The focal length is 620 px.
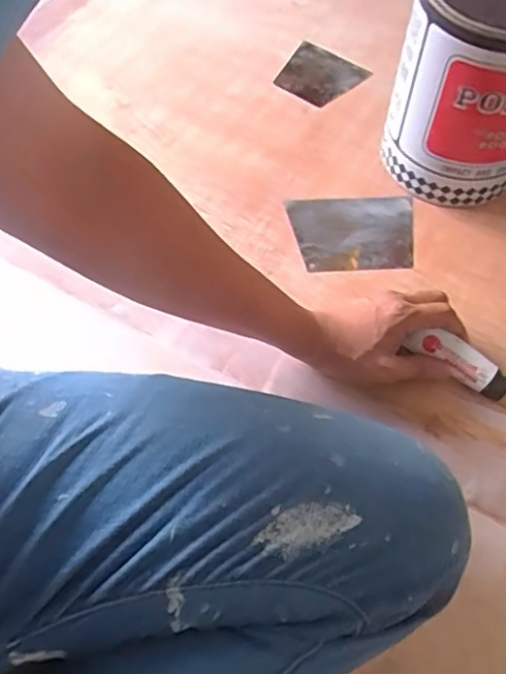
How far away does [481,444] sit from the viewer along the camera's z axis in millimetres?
541

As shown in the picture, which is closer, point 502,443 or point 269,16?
point 502,443

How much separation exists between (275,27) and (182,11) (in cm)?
12.9

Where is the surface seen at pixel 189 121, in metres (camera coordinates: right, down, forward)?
(-0.075, -0.255, 0.733)

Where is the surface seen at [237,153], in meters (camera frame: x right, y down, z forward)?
(-0.018, -0.213, 0.716)

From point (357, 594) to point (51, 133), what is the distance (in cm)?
31.9

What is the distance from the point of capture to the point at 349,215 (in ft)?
2.213

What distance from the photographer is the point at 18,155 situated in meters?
0.369

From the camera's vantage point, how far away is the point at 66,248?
416 mm

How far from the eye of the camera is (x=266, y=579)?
0.333 metres

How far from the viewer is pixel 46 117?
36.5 centimetres

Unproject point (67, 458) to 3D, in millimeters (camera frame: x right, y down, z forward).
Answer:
(-109, 71, 364)

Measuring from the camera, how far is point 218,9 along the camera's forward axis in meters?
0.870

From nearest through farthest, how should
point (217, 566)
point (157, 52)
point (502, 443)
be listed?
point (217, 566)
point (502, 443)
point (157, 52)

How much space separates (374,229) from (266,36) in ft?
1.224

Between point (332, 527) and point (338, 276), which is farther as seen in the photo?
point (338, 276)

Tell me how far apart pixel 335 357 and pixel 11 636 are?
31.8 cm

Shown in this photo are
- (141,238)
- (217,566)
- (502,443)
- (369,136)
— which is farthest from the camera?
(369,136)

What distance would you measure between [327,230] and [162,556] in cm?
42.1

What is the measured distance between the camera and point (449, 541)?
0.351 metres

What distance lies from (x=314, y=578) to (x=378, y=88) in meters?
0.637

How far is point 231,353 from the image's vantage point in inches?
23.31

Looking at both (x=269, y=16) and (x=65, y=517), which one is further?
(x=269, y=16)
